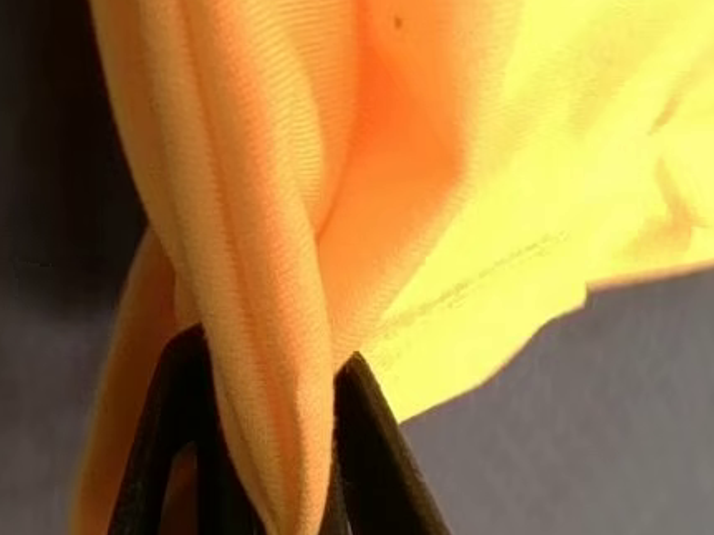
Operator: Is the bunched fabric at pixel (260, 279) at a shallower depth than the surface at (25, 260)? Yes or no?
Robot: Yes.
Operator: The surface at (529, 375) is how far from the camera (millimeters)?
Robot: Close to 227 mm.
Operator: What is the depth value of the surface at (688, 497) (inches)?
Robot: 12.7 in from the camera.
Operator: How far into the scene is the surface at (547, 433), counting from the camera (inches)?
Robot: The surface at (547, 433) sits about 9.8 in away.
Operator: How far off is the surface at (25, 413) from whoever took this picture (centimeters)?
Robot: 12.9 cm, roughly.
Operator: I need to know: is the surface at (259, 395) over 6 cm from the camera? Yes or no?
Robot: Yes.
